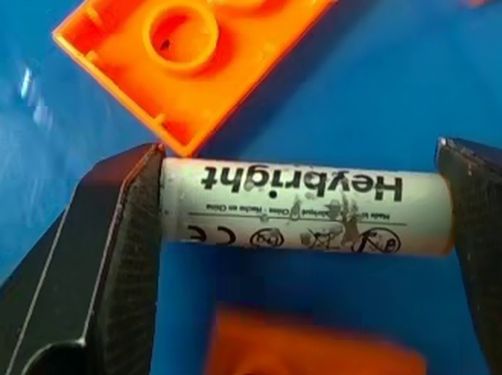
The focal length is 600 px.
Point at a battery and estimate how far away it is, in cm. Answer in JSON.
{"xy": [218, 204], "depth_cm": 9.6}
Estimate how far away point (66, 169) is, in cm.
11.4
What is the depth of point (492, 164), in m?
0.084
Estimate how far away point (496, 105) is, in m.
0.118
